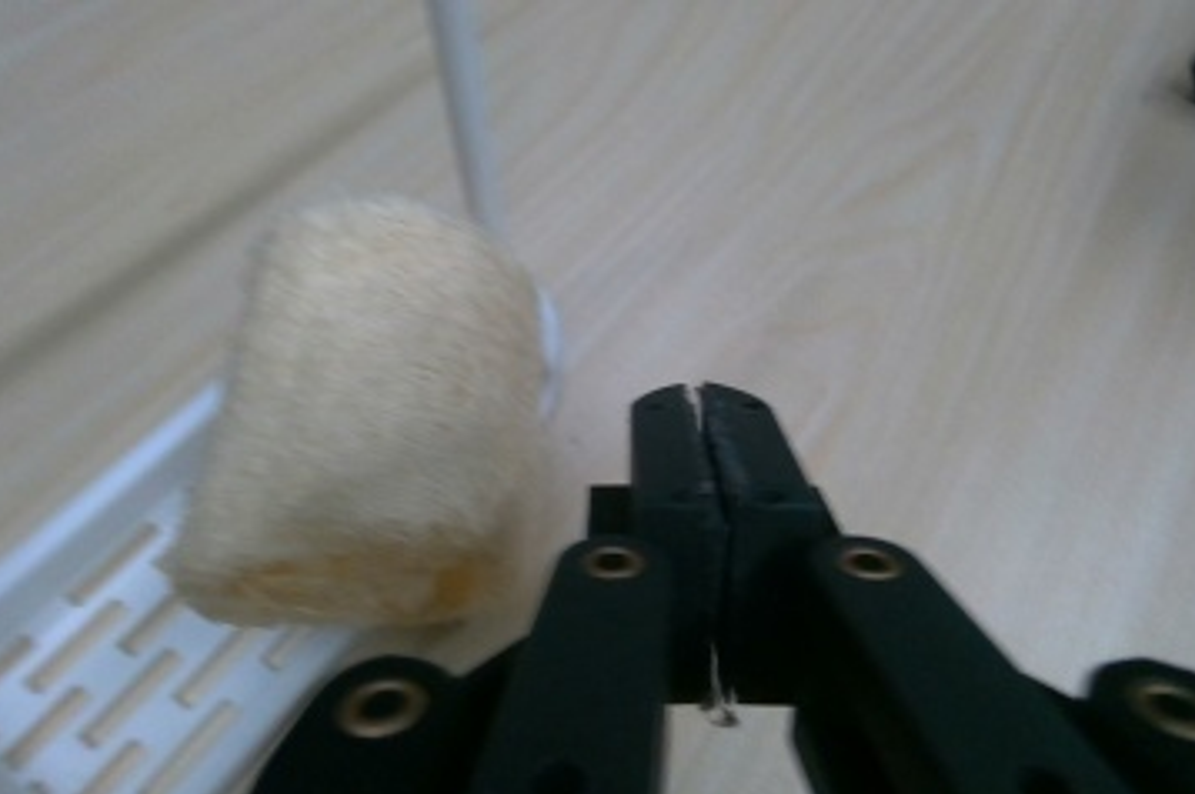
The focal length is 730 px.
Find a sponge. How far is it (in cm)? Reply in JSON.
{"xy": [362, 492], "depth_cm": 13.1}
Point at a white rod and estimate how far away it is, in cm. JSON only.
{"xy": [465, 108], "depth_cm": 14.3}
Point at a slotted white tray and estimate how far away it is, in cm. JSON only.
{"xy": [101, 695], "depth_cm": 15.2}
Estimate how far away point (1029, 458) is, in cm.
19.7
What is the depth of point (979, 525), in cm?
18.6
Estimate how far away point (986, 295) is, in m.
0.223
